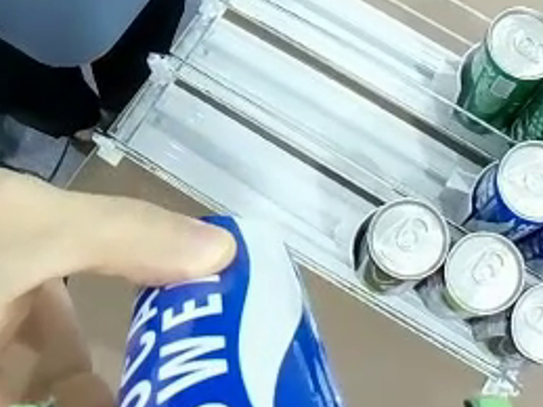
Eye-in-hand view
**Question:** What is the direct line distance between the spot at x=414, y=391 and the spot at x=527, y=298 (cm)?
**Answer:** about 15.2 cm

**Question:** Can you tell me which is farther away, the spot at x=527, y=298 or the spot at x=162, y=229?
**Answer:** the spot at x=527, y=298

**Question:** please estimate depth for the spot at x=328, y=43
Give it in cm.
**Answer:** about 62.1 cm

**Question:** what's the real distance the spot at x=128, y=370 to the spot at x=66, y=49
Give it in cm.
**Answer:** about 23.0 cm

**Question:** How far does the spot at x=66, y=49 lie from the point of view of this shot (cm)?
**Answer:** about 35.6 cm

**Question:** Depth reading at the spot at x=128, y=370 (cm)?
**Answer:** about 16.7 cm

